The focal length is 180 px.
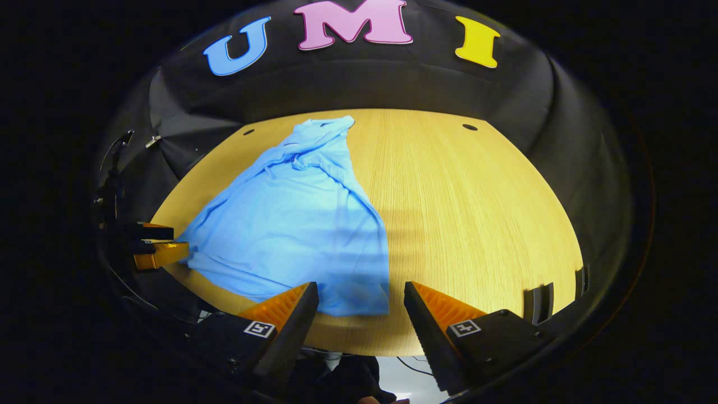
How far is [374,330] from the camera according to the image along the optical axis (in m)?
0.13

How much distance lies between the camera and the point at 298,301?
0.360 ft

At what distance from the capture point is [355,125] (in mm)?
449

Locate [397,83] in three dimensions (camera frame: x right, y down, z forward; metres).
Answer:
(0.135, -0.490, 0.480)

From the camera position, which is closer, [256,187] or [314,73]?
[256,187]

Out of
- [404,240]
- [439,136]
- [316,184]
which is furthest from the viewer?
[439,136]

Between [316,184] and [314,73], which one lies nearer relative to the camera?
[316,184]

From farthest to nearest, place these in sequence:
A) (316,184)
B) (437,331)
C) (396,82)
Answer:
(396,82), (316,184), (437,331)

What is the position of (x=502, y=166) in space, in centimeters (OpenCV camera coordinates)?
(30.2, -9.6, 28.4)

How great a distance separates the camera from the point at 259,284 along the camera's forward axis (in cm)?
16.6

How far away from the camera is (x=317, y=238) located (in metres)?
0.21

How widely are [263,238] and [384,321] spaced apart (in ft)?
0.61

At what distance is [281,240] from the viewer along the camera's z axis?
21.1 centimetres

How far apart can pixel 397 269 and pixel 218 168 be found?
539mm

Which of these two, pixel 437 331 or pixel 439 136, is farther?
pixel 439 136

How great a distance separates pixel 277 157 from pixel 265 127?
0.40 metres

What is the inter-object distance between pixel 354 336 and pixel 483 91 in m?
0.82

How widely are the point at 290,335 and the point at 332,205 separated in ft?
0.64

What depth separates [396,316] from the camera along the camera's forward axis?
140 mm

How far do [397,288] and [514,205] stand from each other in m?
0.24

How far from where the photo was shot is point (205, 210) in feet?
0.81

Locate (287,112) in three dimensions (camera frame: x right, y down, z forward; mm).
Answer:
(-301, -448, 615)

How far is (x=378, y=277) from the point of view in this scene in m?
0.17
